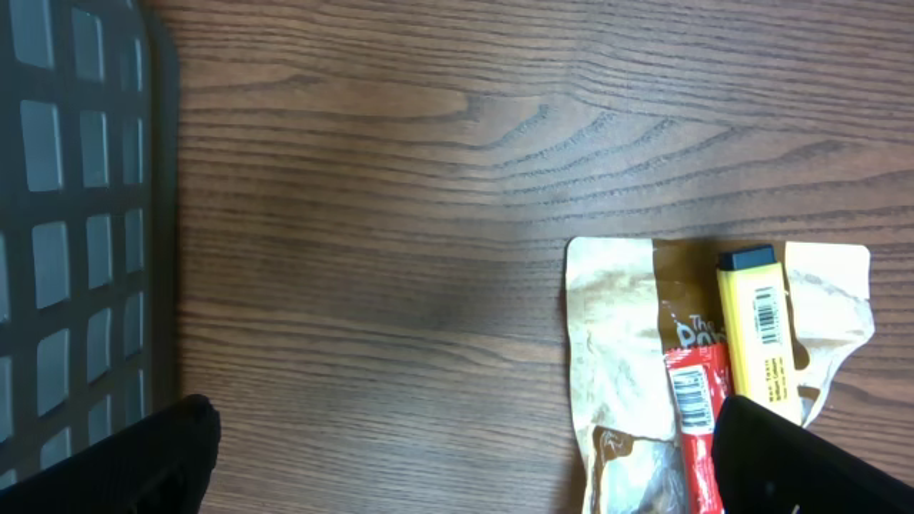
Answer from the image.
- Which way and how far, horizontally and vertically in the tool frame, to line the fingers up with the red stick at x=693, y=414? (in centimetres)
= right by 11.3, then down by 9.1
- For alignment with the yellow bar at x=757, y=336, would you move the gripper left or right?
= right
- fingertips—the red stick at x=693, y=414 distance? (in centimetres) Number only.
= 17.2
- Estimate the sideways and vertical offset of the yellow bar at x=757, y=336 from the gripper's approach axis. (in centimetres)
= right by 13.5, then down by 4.9
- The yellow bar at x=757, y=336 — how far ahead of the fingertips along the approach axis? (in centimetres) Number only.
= 9.8
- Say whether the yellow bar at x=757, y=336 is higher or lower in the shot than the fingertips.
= higher
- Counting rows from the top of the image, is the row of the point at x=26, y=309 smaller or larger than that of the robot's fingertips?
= smaller
